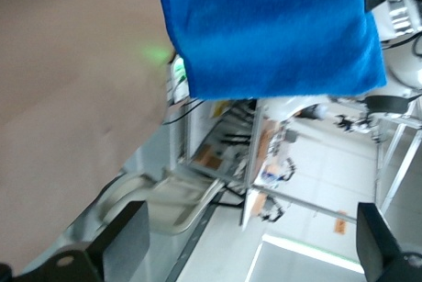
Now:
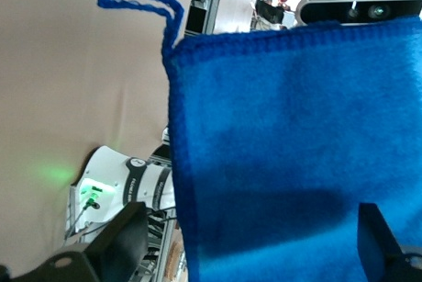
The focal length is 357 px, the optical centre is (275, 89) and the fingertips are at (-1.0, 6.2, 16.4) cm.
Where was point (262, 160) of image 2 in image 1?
out of view
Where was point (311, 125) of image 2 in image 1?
out of view
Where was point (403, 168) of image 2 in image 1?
out of view
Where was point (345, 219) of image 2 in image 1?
[277, 20]
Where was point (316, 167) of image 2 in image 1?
out of view
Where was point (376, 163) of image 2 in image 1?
out of view
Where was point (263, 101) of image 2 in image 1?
out of view
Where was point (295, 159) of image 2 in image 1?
out of view
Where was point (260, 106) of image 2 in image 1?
out of view
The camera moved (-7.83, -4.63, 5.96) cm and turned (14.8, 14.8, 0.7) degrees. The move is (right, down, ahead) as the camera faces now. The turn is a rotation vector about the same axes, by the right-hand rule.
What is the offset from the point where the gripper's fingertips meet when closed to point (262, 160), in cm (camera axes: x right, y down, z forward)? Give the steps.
Same point in image 1: out of view, so can't triangulate
Depth ≈ 14.8 cm
Right of the camera = (x − centre x) × depth ÷ focal length = (262 − 275) × 14.8 ÷ 357 = -0.5 cm
Down from the camera = (y − centre y) × depth ÷ focal length = (160 − 89) × 14.8 ÷ 357 = 2.9 cm
Offset = (right, down, depth) − fingertips = (-0.5, 2.9, 14.8) − (-1.0, 6.2, 16.4) = (0.5, -3.3, -1.6) cm
Would the fingertips close on that exact spot? no
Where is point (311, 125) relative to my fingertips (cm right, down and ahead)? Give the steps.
Same point in image 1: out of view, so can't triangulate
Depth ≈ 15.0 cm
Right of the camera = (x − centre x) × depth ÷ focal length = (311 − 275) × 15.0 ÷ 357 = 1.5 cm
Down from the camera = (y − centre y) × depth ÷ focal length = (125 − 89) × 15.0 ÷ 357 = 1.5 cm
Offset = (right, down, depth) − fingertips = (1.5, 1.5, 15.0) − (-1.0, 6.2, 16.4) = (2.5, -4.7, -1.4) cm
Would the fingertips close on that exact spot? no
